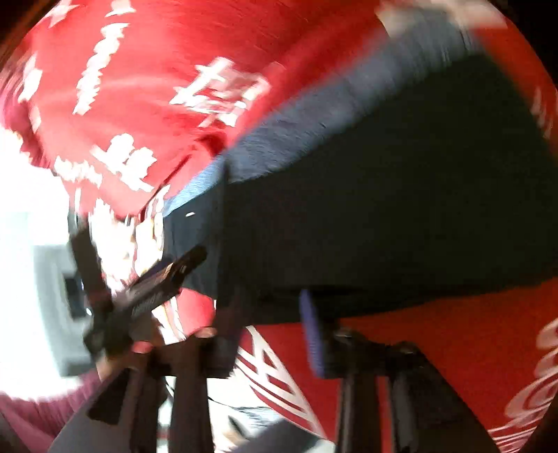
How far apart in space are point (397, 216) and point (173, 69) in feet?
1.03

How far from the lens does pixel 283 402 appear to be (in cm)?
21.8

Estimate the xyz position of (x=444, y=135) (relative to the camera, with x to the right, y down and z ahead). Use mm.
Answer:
(116, -70, 99)

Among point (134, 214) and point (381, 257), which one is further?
point (134, 214)

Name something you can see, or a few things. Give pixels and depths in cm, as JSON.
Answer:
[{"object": "pants", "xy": [384, 209], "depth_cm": 12.3}]

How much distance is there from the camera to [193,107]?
0.28 meters

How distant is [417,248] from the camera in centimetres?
11.6

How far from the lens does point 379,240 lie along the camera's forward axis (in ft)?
0.41

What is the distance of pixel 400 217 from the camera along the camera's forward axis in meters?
0.12

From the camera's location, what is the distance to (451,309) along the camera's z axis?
0.326 ft

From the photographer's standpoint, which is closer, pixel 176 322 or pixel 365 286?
pixel 365 286

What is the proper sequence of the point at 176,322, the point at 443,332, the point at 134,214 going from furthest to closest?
the point at 134,214 > the point at 176,322 > the point at 443,332

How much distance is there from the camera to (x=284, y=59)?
198mm

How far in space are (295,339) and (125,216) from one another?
110.7cm

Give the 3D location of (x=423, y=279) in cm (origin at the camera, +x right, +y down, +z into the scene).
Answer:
(9.8, 2.8, 11.5)

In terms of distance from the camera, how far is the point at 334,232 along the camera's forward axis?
147mm

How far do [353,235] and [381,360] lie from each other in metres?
0.09

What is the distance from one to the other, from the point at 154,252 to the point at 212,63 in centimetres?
58.9
